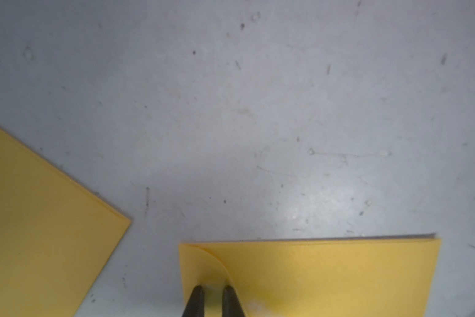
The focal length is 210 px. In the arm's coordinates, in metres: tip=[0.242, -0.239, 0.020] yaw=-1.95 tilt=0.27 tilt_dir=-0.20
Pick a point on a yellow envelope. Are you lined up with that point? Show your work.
Yellow envelope: pixel (340, 303)
Where the gripper would land: (216, 296)
Offset right in the picture ≈ 0.058 m
Offset up in the picture ≈ -0.003 m
Picture right, in the arm's axes = (cos(yaw), sin(yaw)) = (cos(-1.95), sin(-1.95)) = (-0.370, -0.929)
Picture up, in the arm's axes = (-sin(yaw), cos(yaw)) = (0.929, -0.370)
Move = offset right × picture right + offset up × picture up = 0.058 × (-0.370, -0.929) + (-0.003) × (0.929, -0.370) = (-0.024, -0.053) m
Goal = tip + move = (0.242, -0.239) + (-0.024, -0.053) = (0.218, -0.292) m
Distance to move = √((-0.024)² + (-0.053)²) = 0.058 m
Lined up (within 0.02 m)? 0.058 ≥ 0.02, so no
